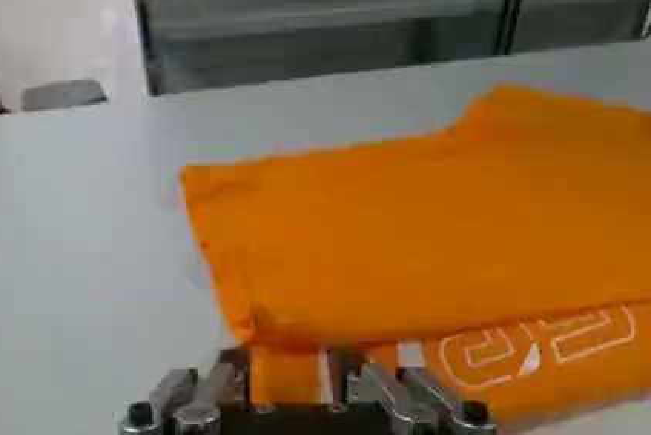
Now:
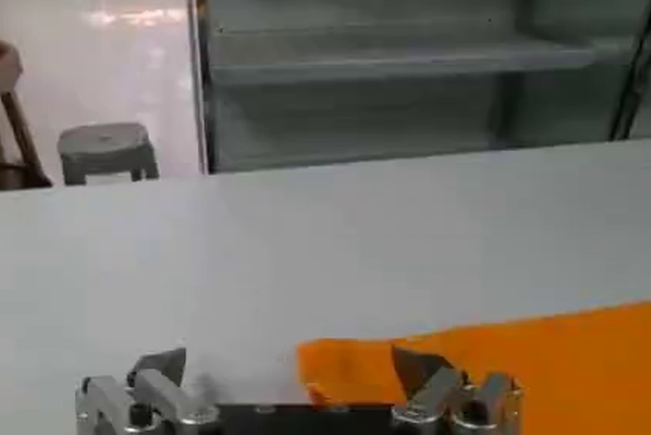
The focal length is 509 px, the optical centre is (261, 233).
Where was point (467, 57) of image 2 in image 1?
[371, 9]
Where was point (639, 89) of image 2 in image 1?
[510, 33]
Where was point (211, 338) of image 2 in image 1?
[139, 175]
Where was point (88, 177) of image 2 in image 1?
hidden
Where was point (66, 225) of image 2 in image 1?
[49, 131]
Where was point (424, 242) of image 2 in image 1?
[270, 128]
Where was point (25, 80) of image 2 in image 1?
out of view
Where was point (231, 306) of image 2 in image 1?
[151, 162]
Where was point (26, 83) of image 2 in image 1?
out of view
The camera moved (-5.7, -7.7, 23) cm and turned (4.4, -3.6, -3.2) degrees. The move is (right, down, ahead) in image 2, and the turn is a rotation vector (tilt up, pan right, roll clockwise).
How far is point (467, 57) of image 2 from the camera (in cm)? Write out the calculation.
In image 1: (371, 9)
Lens distortion: small
Without the rotation = (371, 9) rotated by (-4.4, 3.6, 3.2) degrees = (412, 58)
Shift in x = 412 - 467 = -55 px
Pixels from centre = 412 - 261 = 151 px
Depth = (focal length · move right - pixels from centre · move ahead) / shift = (509 · (-5.7) - 151 · 23) / (-55) = (-2901.3 - 3473) / (-55) = -6374.3 / (-55) = 115.9 cm
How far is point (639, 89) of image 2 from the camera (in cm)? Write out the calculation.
In image 1: (510, 33)
Lens distortion: small
Without the rotation = (510, 33) rotated by (-4.4, 3.6, 3.2) degrees = (554, 86)
Shift in x = 554 - 639 = -85 px
Pixels from centre = 554 - 261 = 293 px
Depth = (focal length · move right - pixels from centre · move ahead) / shift = (509 · (-5.7) - 293 · 23) / (-85) = (-2901.3 - 6739) / (-85) = -9640.3 / (-85) = 113.4 cm
